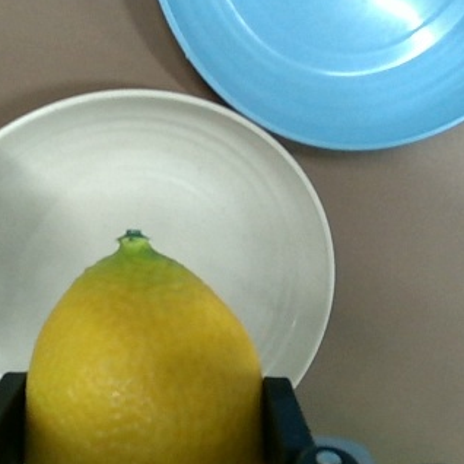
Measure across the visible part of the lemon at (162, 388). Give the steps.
Actual size ≈ 5.7 cm
Edge pixels: (28, 388), (260, 388)
Size in pixels = 260 − 28 = 232 px
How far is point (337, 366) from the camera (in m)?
0.328
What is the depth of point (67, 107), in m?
0.238
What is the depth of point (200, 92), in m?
0.261
